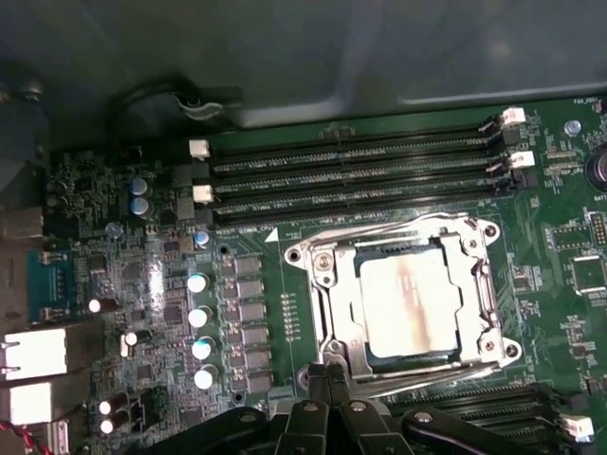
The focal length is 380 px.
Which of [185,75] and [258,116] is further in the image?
[258,116]

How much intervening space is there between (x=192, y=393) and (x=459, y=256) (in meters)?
0.135

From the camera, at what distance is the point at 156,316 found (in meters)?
0.170

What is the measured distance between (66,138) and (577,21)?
211 millimetres

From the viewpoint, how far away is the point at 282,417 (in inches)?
4.20

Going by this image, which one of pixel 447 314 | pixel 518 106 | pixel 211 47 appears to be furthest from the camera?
pixel 518 106

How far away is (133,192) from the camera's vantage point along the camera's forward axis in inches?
6.65

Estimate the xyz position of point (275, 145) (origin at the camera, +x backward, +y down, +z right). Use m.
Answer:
(-0.179, -0.041, -0.014)

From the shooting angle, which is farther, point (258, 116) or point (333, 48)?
point (258, 116)

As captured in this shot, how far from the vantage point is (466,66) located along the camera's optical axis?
153 millimetres

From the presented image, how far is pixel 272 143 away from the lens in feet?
0.594

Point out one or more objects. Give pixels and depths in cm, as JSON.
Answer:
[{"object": "thin locking lever", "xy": [432, 383], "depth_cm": 16.8}, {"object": "cpu cover", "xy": [474, 285], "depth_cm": 16.9}, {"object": "green circuit board", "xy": [143, 285], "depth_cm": 17.1}]

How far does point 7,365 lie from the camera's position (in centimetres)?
13.7

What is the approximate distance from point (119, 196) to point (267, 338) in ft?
0.316

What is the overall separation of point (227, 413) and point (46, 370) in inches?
3.25

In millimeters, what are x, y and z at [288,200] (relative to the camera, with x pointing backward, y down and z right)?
(-178, -15, -7)

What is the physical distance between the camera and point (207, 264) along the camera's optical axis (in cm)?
17.3

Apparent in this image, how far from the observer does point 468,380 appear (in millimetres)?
169
